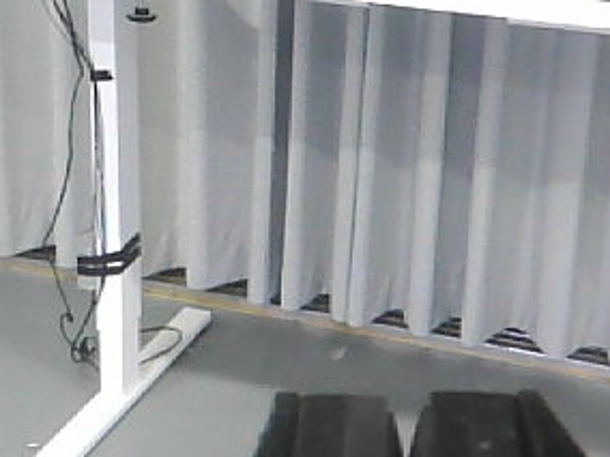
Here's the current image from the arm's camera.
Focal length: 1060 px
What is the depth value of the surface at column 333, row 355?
2.16 metres

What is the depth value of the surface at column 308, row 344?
2.19 metres

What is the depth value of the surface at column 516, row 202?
2.05 metres

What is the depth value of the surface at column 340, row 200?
2.12 metres

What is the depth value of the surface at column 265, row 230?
2.20 metres

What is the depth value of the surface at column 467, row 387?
2.04 metres

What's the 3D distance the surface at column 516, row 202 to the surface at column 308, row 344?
0.52 metres

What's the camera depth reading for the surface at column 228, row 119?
2.19 metres

